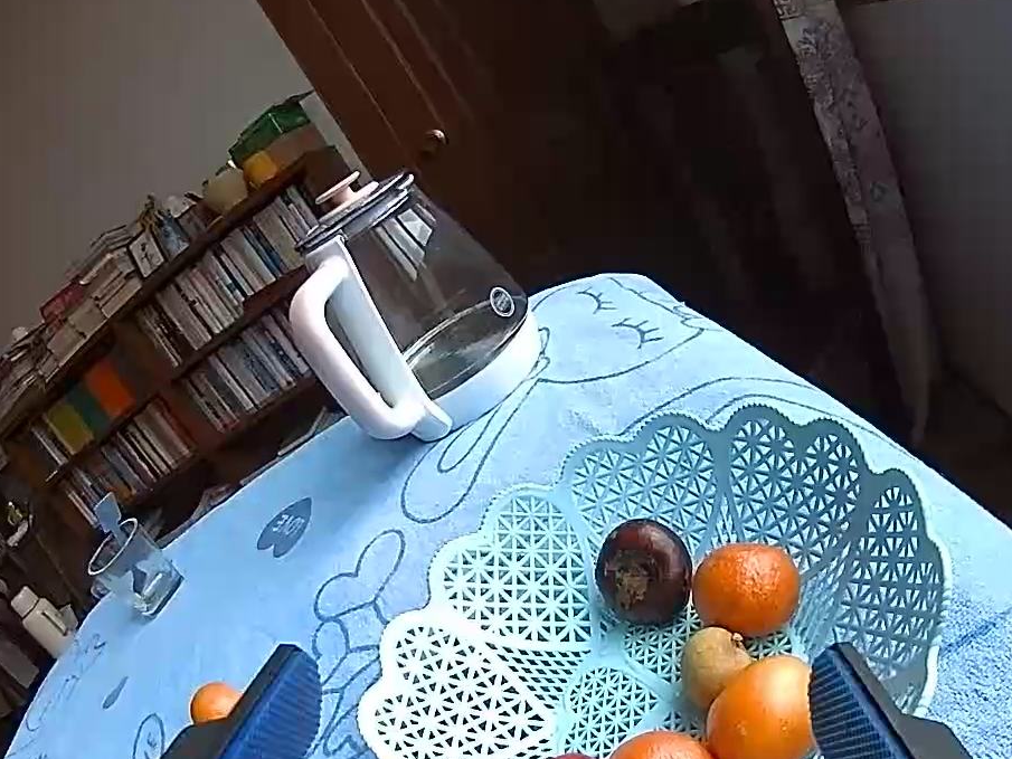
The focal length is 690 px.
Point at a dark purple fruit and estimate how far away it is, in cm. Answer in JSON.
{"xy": [643, 561], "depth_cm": 26.6}
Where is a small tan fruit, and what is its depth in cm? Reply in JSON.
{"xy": [718, 656], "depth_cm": 21.8}
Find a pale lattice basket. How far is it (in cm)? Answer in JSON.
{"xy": [512, 666], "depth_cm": 28.4}
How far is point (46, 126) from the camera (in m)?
1.53
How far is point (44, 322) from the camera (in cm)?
169.4
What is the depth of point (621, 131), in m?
1.72
